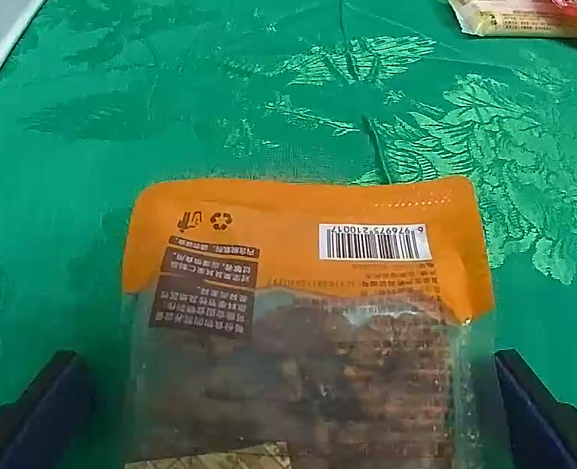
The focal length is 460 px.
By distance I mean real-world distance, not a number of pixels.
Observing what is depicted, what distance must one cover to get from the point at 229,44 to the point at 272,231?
4.37 inches

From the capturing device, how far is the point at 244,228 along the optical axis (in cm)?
13.3

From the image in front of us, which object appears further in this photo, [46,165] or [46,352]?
[46,165]

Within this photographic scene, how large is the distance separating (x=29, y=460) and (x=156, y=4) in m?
0.23

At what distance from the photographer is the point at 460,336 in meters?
0.11

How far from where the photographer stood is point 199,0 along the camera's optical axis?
0.23m

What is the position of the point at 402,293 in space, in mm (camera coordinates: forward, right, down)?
(118, 30, 16)

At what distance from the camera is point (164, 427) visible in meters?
0.09

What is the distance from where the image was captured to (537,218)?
14.1cm

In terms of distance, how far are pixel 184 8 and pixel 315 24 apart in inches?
2.86

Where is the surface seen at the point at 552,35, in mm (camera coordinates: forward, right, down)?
(211, 151, -112)

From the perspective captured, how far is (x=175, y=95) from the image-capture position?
0.18m

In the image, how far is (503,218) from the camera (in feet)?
0.46

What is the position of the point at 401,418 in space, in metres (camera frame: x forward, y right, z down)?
(0.093, 0.025, 0.041)

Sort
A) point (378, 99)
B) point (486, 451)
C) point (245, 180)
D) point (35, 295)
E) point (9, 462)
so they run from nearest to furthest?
point (9, 462), point (486, 451), point (35, 295), point (245, 180), point (378, 99)

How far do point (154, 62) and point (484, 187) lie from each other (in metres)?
0.15

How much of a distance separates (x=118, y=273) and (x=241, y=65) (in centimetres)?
10.7

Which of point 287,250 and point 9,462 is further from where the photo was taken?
point 287,250

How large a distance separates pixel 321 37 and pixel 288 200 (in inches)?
4.06

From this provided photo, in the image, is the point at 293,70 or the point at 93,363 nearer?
the point at 93,363

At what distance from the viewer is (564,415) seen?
7.6cm

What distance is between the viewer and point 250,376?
9.9cm

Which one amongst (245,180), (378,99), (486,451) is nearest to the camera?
(486,451)
